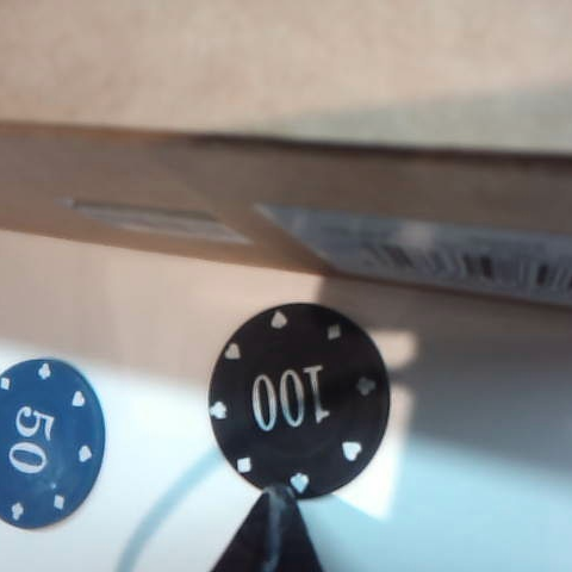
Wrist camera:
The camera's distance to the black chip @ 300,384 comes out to 11 cm.
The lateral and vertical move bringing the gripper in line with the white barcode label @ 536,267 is 4 cm right and 5 cm up.
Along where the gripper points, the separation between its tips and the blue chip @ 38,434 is 3 cm.
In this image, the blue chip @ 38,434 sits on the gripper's left.
